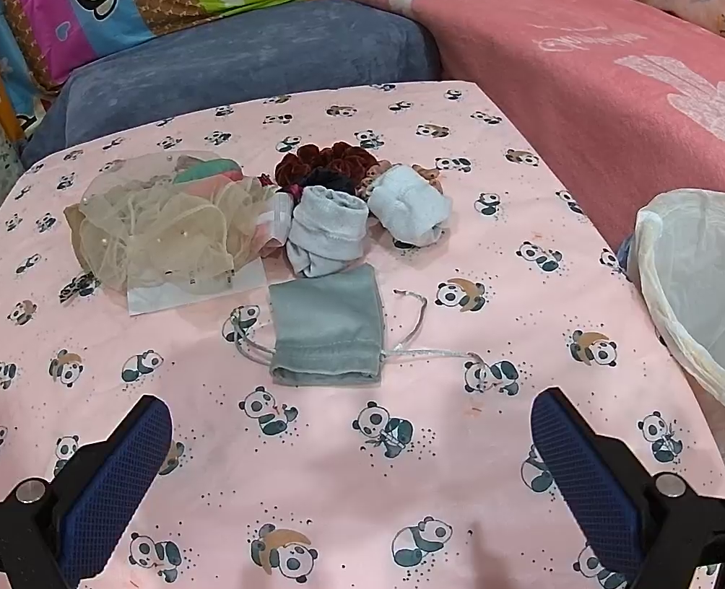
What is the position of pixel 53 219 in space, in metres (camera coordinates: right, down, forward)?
(-0.356, -0.081, 0.417)

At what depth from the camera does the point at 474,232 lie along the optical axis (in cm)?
35.3

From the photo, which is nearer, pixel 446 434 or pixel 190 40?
pixel 446 434

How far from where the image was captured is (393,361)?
281 mm

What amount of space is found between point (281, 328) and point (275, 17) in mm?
900

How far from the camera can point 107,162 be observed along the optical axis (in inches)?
18.96

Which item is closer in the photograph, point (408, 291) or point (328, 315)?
point (328, 315)

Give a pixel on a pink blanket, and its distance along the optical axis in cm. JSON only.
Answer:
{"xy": [671, 84], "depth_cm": 46.2}

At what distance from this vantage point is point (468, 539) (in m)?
0.207

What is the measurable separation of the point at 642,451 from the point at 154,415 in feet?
0.868

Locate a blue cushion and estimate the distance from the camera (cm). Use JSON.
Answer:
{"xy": [239, 62], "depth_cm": 68.2}

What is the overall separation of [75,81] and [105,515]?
1026 millimetres

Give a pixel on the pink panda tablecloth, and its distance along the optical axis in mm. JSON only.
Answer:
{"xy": [317, 517], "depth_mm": 219}

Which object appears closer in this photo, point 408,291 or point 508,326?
point 508,326

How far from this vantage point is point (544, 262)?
32.6cm

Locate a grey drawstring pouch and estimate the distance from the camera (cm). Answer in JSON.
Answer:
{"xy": [326, 326], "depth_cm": 28.6}

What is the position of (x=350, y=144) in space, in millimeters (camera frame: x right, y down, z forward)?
(-12, -158, 448)

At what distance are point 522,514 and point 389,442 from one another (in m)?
0.088

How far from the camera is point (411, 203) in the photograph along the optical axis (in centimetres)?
30.7

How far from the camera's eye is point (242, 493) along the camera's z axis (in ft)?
0.753

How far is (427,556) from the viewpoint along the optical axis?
20.2 centimetres
